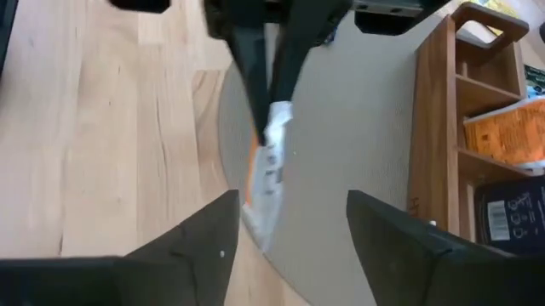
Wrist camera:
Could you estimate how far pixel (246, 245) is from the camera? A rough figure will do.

approximately 20 cm

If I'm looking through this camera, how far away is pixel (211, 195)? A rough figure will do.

approximately 21 cm

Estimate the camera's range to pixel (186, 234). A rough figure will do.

approximately 7 cm

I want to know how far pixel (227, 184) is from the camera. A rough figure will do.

approximately 22 cm

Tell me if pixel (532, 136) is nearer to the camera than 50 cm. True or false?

true

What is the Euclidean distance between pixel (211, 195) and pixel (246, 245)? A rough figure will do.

approximately 5 cm

